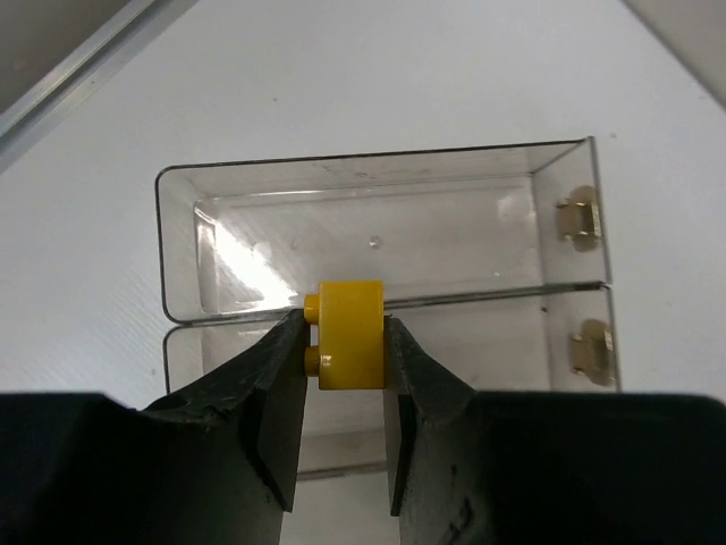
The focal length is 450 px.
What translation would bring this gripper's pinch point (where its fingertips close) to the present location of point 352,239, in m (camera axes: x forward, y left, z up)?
(0.135, 0.001, 0.041)

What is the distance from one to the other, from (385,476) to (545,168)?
0.220 m

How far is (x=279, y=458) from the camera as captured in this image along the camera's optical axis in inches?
3.68

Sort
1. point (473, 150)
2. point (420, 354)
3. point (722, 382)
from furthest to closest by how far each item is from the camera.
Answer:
point (722, 382)
point (473, 150)
point (420, 354)

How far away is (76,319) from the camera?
0.876 ft

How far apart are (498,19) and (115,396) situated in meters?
0.349

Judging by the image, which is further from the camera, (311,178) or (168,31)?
(168,31)

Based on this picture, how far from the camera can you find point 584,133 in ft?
0.995

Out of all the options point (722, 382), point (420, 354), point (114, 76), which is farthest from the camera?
point (722, 382)

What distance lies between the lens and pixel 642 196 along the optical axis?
0.305m

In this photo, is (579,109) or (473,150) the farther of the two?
(579,109)

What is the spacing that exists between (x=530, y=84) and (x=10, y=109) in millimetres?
340

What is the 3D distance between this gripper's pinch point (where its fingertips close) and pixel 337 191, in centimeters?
15.1

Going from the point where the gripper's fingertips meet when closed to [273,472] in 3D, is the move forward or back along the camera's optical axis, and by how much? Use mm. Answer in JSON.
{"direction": "back", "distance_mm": 63}

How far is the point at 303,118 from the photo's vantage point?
28.6 centimetres

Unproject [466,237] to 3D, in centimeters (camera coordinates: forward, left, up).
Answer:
(29.1, -6.8, 2.5)

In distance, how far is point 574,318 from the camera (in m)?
0.260

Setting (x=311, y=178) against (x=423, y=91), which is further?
(x=423, y=91)

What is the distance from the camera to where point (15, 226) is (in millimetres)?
267

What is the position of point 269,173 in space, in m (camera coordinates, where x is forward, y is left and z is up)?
(0.238, 0.050, 0.055)

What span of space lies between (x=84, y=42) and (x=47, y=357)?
0.204 m

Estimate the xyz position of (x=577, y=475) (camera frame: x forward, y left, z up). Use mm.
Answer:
(30, -15, -14)

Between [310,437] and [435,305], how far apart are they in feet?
0.371

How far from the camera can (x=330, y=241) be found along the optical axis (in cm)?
28.3

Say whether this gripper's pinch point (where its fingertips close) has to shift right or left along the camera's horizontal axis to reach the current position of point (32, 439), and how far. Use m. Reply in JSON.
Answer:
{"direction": "left", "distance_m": 0.018}

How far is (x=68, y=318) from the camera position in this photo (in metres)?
0.266

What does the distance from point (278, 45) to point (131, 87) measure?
0.097 m
